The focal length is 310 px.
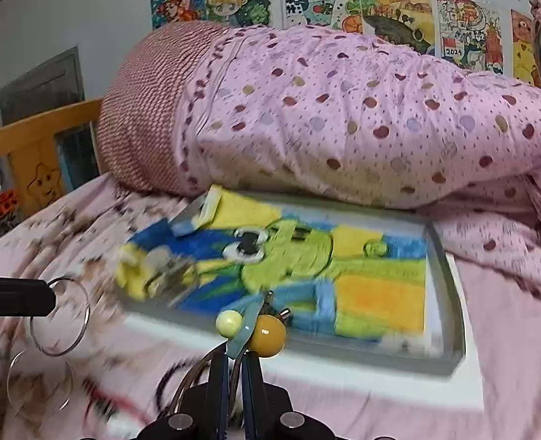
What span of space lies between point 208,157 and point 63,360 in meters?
0.336

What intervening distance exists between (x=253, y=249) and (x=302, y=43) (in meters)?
0.366

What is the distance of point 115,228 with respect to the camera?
46.3cm

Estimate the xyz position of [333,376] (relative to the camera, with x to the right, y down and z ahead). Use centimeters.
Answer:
(5.5, 12.7, 22.8)

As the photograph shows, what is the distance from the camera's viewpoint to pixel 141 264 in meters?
0.324

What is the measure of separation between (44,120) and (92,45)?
0.998 meters

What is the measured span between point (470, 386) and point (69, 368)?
373 mm

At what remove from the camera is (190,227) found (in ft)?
1.390

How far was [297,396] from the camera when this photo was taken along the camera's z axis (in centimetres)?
21.0

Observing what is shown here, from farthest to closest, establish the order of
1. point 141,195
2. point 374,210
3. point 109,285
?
point 141,195 > point 374,210 > point 109,285

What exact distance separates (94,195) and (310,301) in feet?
1.616

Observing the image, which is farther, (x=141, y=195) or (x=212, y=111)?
(x=141, y=195)

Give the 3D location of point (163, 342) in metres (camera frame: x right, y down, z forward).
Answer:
(-0.100, 0.113, 0.259)

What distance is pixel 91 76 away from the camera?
1.211 meters

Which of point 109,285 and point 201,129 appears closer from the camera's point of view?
point 109,285

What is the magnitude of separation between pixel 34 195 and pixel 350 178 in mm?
589

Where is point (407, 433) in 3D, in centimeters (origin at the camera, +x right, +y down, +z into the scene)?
(11.1, 15.0, 17.2)

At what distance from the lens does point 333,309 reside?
0.245 metres

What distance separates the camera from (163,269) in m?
0.295

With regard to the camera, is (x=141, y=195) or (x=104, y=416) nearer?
(x=104, y=416)

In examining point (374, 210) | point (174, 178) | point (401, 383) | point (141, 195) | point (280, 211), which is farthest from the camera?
point (141, 195)

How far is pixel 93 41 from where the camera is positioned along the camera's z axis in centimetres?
112.5

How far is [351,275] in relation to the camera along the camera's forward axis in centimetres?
34.7
